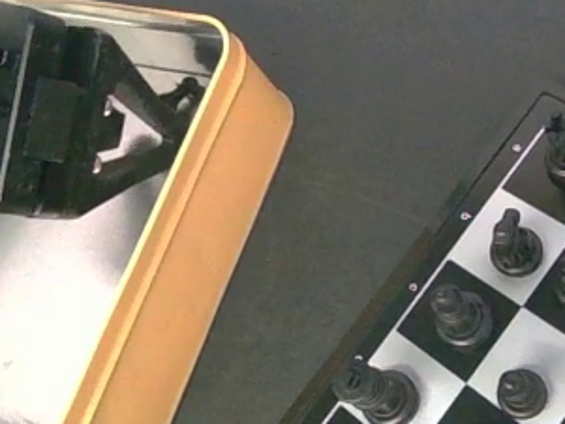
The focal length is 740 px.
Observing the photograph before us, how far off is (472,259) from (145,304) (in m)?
0.12

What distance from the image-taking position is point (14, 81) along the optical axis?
242 mm

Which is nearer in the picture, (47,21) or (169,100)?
(47,21)

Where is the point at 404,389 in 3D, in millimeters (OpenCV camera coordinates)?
(40, 58, 238)

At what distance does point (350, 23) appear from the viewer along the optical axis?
0.34 meters

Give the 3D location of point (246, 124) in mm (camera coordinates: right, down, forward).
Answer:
(-13, -35, 298)

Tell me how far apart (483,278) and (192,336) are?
0.12 m

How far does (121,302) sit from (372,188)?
0.11 meters

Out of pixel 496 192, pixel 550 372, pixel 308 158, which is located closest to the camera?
pixel 550 372

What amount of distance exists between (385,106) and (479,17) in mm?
55

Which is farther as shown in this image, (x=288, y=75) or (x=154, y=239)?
(x=288, y=75)

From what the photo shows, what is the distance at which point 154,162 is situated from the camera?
0.30m

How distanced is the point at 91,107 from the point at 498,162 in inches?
5.64

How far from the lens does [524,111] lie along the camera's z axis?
263 mm

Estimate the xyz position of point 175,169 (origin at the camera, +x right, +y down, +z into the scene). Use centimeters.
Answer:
(-3.7, -1.5, 27.0)

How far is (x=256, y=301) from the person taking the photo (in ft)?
0.99

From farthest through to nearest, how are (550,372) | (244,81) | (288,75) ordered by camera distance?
(288,75) > (244,81) > (550,372)

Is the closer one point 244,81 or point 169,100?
point 244,81

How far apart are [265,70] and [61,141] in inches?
4.90

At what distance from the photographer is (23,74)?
23.7 centimetres

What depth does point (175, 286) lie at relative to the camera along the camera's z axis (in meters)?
0.28

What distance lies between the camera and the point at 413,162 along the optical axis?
11.55 inches

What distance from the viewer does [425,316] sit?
0.25 m
